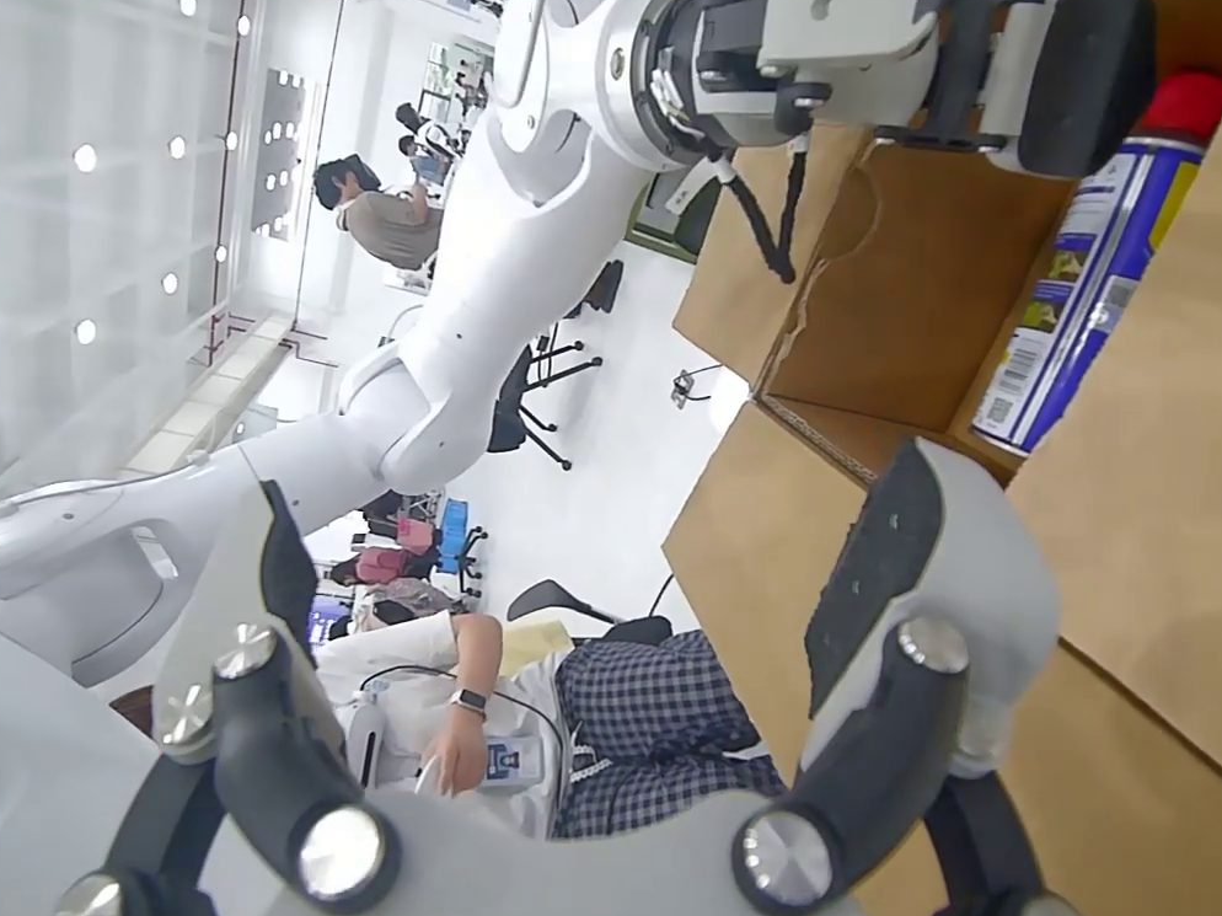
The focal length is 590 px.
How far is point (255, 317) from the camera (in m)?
6.05
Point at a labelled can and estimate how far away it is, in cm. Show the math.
Pixel: (1121, 210)
Edge pixels: (999, 446), (1160, 137)
Size in the image = √((1160 - 999)² + (446 - 137)²) = 348 px
Actual size ≈ 15.5 cm
Distance from the camera = focal length · actual size / size in the image = 590 · 15.5 / 348 = 26.3 cm
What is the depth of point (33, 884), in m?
0.21
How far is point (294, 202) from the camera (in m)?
5.82
